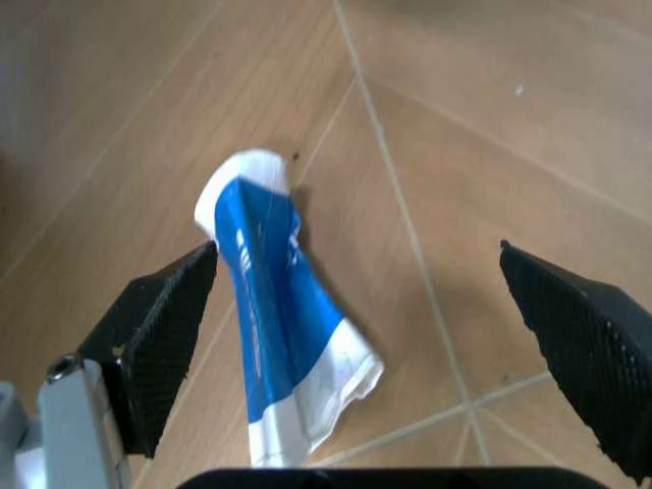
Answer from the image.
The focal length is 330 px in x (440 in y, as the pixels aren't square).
<question>What depth would a depth sensor at the camera report for the spot at pixel 469,326?
[1] 195 mm
[2] 28 mm
[3] 102 mm
[4] 54 mm</question>
<answer>[1]</answer>
<question>depth of the spot at pixel 311,429
[1] 141 mm
[2] 293 mm
[3] 203 mm
[4] 98 mm</question>
<answer>[1]</answer>
<question>distance from camera to the spot at pixel 411,258?
[1] 106 mm
[2] 211 mm</question>
<answer>[2]</answer>
<question>How do the spot at pixel 562,140 and the spot at pixel 454,345 compare, which is closer to the camera?
[1] the spot at pixel 562,140
[2] the spot at pixel 454,345</question>
<answer>[2]</answer>
<question>What depth does the camera see the spot at pixel 410,143 at?
[1] 239 mm
[2] 121 mm</question>
<answer>[1]</answer>
<question>How far away does the spot at pixel 530,90 sit from the point where this was shot?
[1] 249 mm
[2] 175 mm</question>
<answer>[1]</answer>
